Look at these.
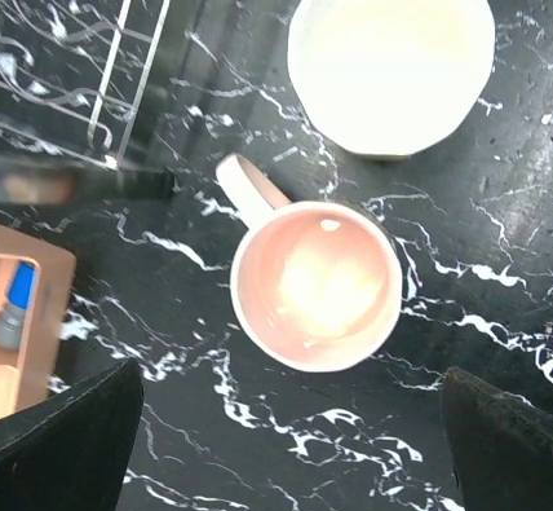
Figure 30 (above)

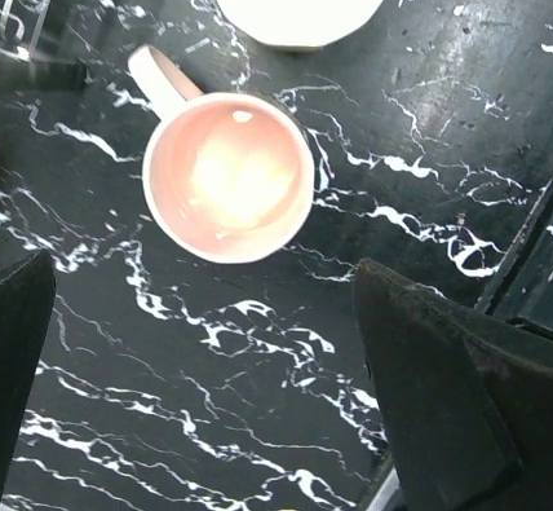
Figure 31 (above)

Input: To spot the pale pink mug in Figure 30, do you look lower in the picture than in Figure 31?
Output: Yes.
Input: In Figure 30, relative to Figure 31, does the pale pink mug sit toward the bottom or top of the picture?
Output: Bottom.
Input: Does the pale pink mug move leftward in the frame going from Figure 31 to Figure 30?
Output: No.
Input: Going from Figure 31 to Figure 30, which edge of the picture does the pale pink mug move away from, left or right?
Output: Left.
